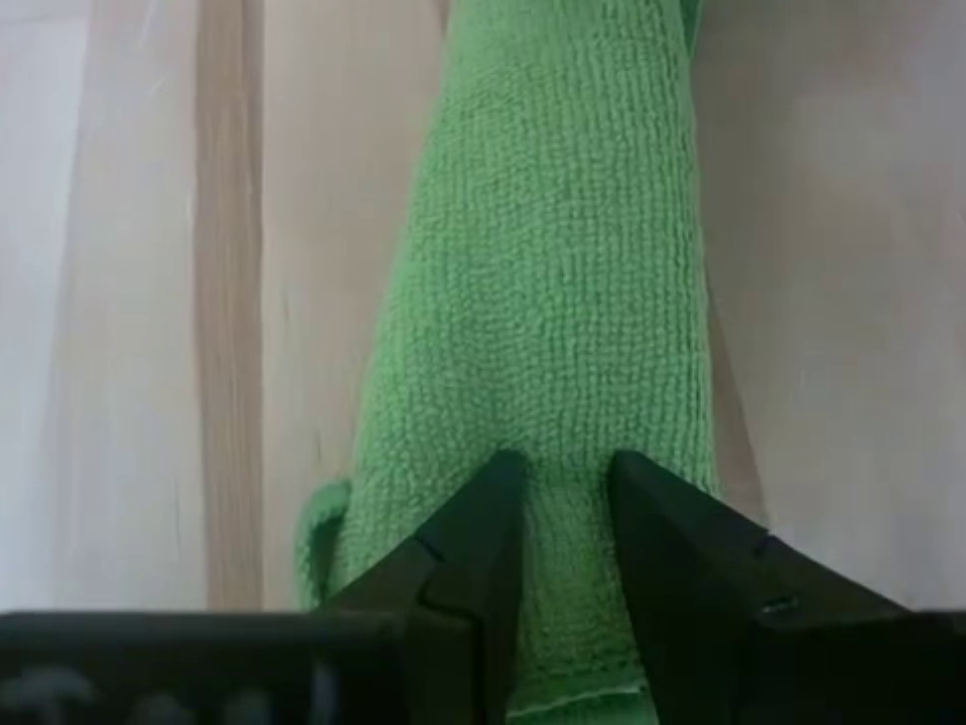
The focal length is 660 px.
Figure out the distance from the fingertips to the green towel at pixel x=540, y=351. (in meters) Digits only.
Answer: 0.021
